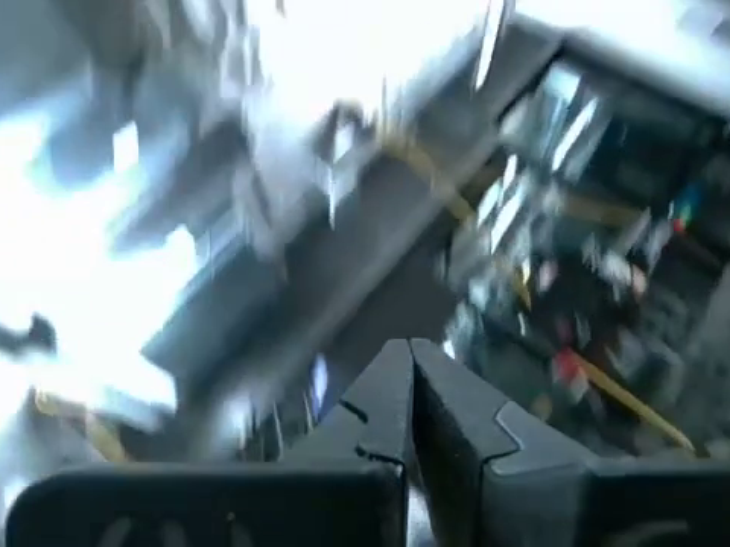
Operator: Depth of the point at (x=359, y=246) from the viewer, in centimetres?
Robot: Close to 379.9 centimetres.
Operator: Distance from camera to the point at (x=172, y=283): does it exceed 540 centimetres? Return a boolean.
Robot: false
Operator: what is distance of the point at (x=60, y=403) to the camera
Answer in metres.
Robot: It's 2.928 metres away.
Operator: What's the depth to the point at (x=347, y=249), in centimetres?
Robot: That's 379.0 centimetres.
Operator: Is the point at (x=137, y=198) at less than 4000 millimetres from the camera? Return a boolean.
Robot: true
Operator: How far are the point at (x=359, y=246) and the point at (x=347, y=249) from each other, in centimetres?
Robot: It's about 9.6 centimetres.
